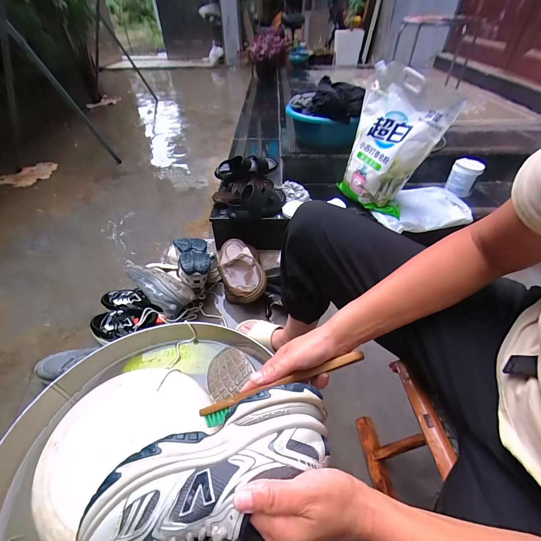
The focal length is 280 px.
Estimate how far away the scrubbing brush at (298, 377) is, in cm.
37.9
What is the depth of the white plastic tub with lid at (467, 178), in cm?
116.3
